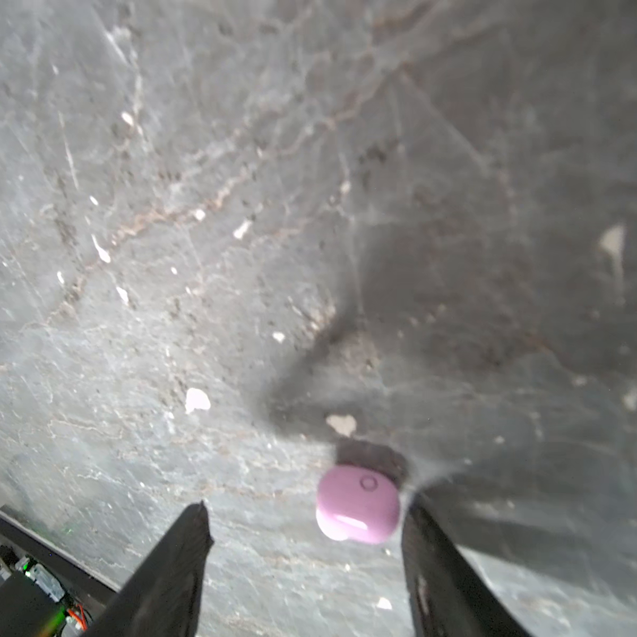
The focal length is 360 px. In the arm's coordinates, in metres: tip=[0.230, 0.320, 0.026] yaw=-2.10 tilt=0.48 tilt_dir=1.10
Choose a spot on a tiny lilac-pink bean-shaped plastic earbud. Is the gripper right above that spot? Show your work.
Tiny lilac-pink bean-shaped plastic earbud: pixel (358, 505)
Going straight down, the gripper lands at: (325, 479)
Offset right in the picture: about 0.013 m
Offset up in the picture: about 0.009 m (measured parallel to the ground, though from here the point appears below the landing spot)
Picture right, in the arm's axes = (cos(yaw), sin(yaw)) = (cos(-2.10), sin(-2.10)) = (-0.505, -0.863)
Picture up, in the arm's axes = (-sin(yaw), cos(yaw)) = (0.863, -0.505)
Move = offset right * picture right + offset up * picture up = 0.013 * (-0.505, -0.863) + 0.009 * (0.863, -0.505) = (0.001, -0.016) m
Target = tip + move = (0.230, 0.320) + (0.001, -0.016) = (0.231, 0.304) m
Distance to move = sqrt(0.001^2 + (-0.016)^2) = 0.016 m
Lined up (within 0.02 m)? 0.016 < 0.02, so yes
